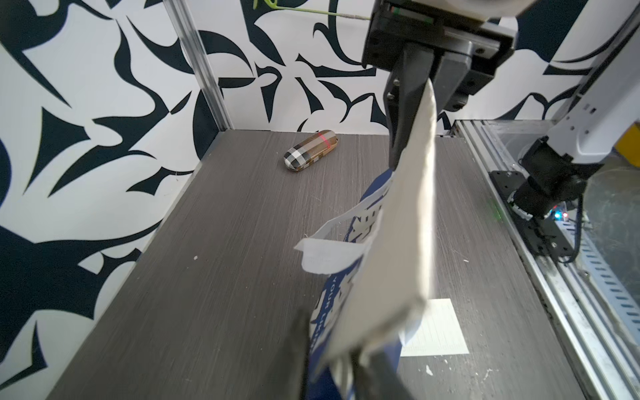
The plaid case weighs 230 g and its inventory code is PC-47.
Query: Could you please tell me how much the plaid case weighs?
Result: The plaid case weighs 230 g.
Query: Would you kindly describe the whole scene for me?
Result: A robotic gripper reaches in from the top and holds a pale, flat item, with blue and white printed packaging just behind it. A plaid case lies toward the back of a grey wood-grain table. The walls have a bold pattern of dark shapes on white, and metal rails and part of another robot arm are visible on the right.
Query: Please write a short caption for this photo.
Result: A robot workspace with grippers holding up a pale, flat item above a grey wood-grain table.
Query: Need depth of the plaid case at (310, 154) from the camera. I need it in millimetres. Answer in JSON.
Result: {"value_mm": 557}
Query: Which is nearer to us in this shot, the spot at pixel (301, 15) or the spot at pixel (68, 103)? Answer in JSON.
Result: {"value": "spot at pixel (68, 103)"}
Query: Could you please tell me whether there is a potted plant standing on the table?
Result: No, there is no potted plant on the table.
